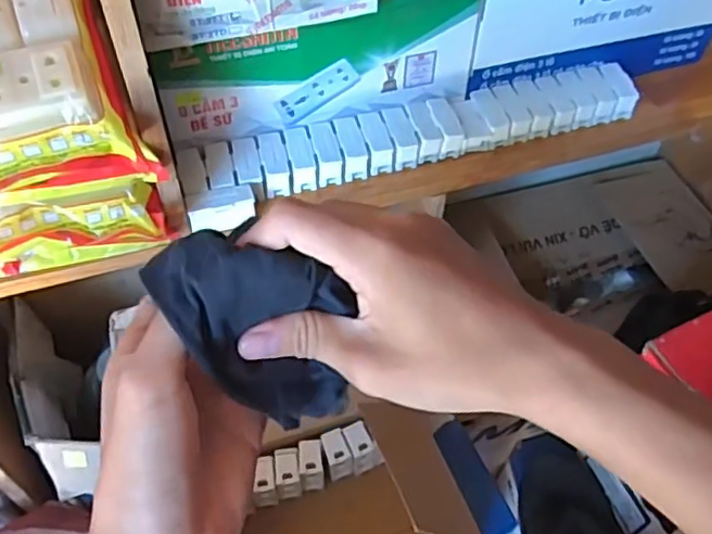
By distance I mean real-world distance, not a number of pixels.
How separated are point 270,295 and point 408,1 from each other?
13.34 inches

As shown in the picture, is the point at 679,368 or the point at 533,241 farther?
the point at 533,241

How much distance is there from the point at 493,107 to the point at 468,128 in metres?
0.039

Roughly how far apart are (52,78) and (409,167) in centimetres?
31.0

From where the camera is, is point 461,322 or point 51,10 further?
point 51,10

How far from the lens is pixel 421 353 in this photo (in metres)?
0.275

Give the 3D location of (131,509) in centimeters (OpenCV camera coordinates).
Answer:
(-8.6, 9.2, 26.2)

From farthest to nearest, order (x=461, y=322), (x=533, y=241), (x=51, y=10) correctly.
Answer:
(x=533, y=241) → (x=51, y=10) → (x=461, y=322)

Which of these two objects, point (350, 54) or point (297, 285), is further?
point (350, 54)

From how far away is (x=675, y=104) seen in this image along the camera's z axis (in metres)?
0.671

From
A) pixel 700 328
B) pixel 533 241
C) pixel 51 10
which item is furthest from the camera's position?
pixel 533 241

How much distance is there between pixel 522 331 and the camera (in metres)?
0.270

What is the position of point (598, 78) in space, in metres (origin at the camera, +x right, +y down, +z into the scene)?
(0.243, -0.188, 0.656)

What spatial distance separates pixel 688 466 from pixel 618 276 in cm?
75.1

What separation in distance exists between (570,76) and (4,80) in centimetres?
50.1

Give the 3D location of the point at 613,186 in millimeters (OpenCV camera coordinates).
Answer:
(393, -124, 1008)

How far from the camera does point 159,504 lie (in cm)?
26.4

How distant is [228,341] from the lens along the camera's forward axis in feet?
0.961

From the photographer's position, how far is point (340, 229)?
27.0cm

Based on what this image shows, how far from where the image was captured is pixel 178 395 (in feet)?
0.892

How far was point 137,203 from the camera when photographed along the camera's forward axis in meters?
0.488

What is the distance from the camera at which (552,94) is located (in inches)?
25.08

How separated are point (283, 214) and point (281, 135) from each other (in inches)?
12.85
